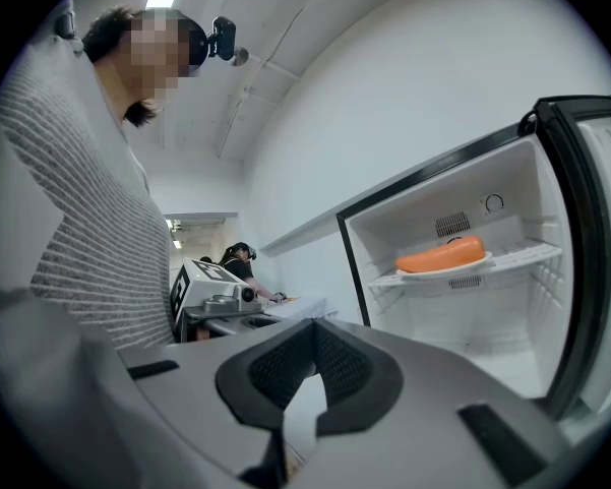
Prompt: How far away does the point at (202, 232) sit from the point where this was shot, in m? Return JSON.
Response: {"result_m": 3.31}

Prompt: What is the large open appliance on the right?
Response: Fridge

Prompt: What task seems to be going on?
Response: Putting food into or taking it out of a fridge

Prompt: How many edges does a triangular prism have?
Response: A triangular prism has nine edges.

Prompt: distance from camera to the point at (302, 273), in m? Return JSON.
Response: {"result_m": 1.66}

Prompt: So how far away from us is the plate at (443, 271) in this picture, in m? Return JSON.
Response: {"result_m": 0.20}

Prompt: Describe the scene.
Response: A wide-angle view over a grey gripper shows an open, mostly empty fridge holding a long orange item on a white plate. A person in a grey knit top with a camera on their head stands at the left. Another person works at a counter in the background of the white-walled room.

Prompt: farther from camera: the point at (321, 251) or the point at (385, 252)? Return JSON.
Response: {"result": "point at (321, 251)"}

